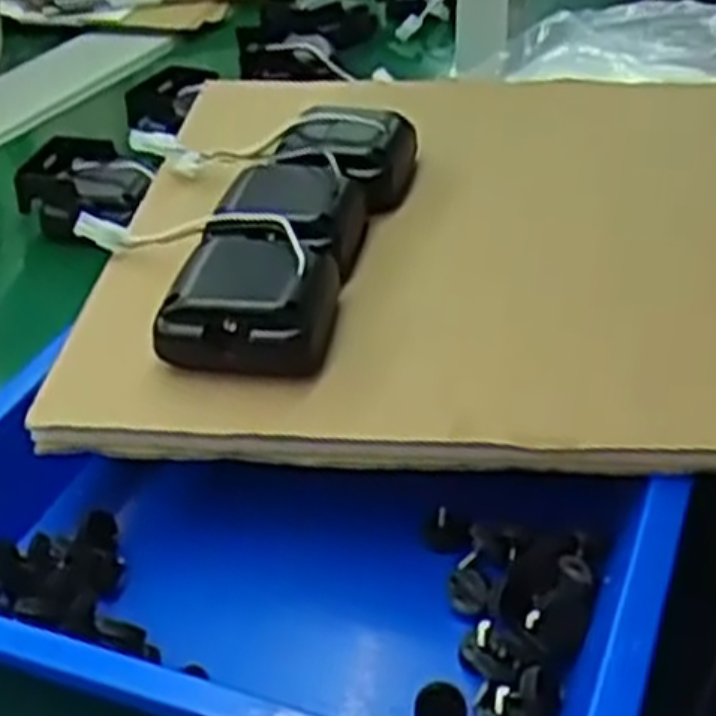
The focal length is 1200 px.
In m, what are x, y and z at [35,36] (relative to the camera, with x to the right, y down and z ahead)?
(-0.292, -0.291, 1.052)

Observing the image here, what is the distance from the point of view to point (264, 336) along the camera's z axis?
0.451 metres

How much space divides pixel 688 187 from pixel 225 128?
0.306 metres

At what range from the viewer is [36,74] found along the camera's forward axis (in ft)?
3.202

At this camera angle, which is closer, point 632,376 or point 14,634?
point 14,634

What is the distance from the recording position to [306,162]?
0.567m

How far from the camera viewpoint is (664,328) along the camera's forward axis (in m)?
0.940

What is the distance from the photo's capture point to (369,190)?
1.864 ft

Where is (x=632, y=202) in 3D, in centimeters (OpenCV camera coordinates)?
(18.2, -10.4, 80.9)

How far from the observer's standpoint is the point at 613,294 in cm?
89.9

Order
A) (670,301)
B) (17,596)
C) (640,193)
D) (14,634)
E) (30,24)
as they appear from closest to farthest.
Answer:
1. (14,634)
2. (17,596)
3. (640,193)
4. (670,301)
5. (30,24)

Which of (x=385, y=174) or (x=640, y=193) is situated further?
(x=640, y=193)

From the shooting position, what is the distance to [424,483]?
45.2 cm

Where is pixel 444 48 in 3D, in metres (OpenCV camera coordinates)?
(0.072, -0.260, 1.003)

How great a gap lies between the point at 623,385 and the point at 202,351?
59.5cm

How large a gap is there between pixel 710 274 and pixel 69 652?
25.58 inches

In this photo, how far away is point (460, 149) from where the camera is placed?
2.432ft

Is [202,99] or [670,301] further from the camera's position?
[670,301]

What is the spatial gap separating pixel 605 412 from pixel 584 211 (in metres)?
0.251

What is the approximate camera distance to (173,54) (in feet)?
3.283

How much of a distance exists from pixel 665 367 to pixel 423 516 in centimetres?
56.6

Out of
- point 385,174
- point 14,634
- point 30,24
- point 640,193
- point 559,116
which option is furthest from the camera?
point 30,24

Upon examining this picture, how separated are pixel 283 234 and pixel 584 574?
0.182 metres
